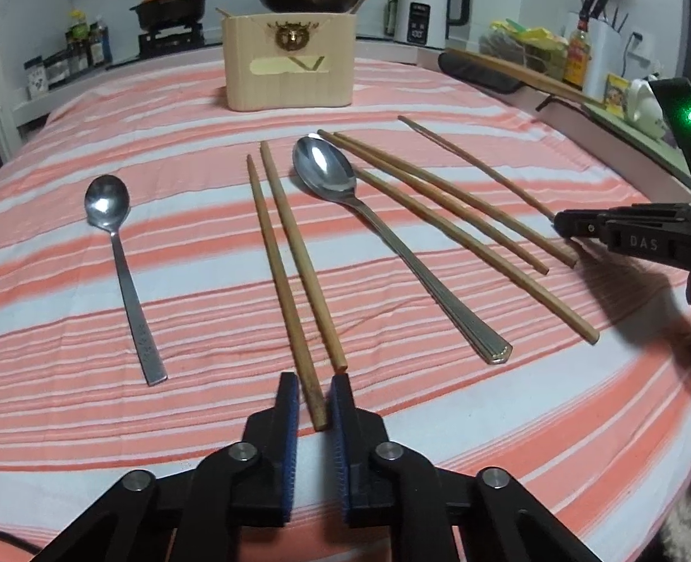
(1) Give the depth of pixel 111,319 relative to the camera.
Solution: Approx. 5.5 inches.
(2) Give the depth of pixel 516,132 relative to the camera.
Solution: Approx. 15.6 inches.
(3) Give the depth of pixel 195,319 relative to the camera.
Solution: Approx. 5.7 inches.
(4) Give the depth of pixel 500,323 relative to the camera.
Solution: Approx. 6.1 inches.
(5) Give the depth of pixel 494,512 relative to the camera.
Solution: Approx. 2.2 inches.
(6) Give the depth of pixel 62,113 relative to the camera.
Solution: Approx. 18.8 inches.
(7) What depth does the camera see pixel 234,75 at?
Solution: Approx. 13.6 inches.
